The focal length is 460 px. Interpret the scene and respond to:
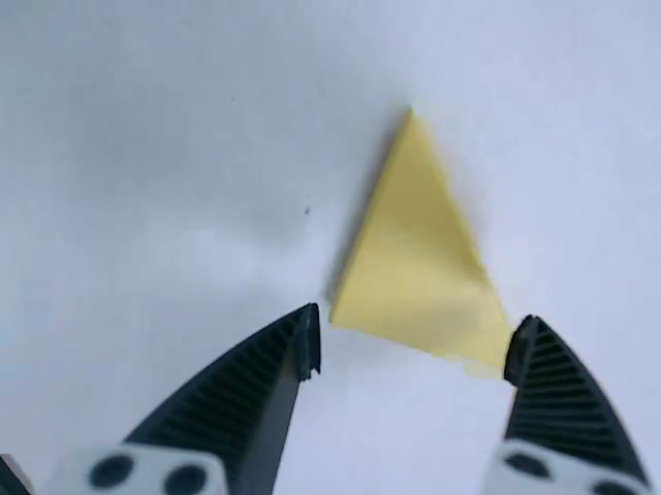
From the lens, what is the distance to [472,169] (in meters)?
0.128

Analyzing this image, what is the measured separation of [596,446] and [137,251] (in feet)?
0.419

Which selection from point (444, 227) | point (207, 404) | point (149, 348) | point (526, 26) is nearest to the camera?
point (207, 404)

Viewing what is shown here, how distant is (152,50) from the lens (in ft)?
0.386

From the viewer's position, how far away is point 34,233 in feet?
0.466

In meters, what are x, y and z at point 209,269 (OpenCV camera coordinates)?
(-0.041, 0.007, 0.145)

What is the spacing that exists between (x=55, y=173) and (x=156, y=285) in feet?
0.141

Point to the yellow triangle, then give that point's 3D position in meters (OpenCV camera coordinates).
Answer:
(418, 259), at (0.023, 0.003, 0.137)

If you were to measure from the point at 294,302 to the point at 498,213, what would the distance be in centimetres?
6.8

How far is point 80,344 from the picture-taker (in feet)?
0.528

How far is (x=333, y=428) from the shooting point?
17.3cm

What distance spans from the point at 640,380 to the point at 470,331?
63 millimetres

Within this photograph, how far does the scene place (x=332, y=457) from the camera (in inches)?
7.08

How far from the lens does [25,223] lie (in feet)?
0.461

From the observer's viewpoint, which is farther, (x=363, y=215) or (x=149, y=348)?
(x=149, y=348)

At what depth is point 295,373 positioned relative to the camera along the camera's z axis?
0.381 ft

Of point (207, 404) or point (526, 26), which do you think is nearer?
point (207, 404)

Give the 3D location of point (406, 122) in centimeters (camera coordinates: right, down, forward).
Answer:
(1.7, -3.3, 12.2)
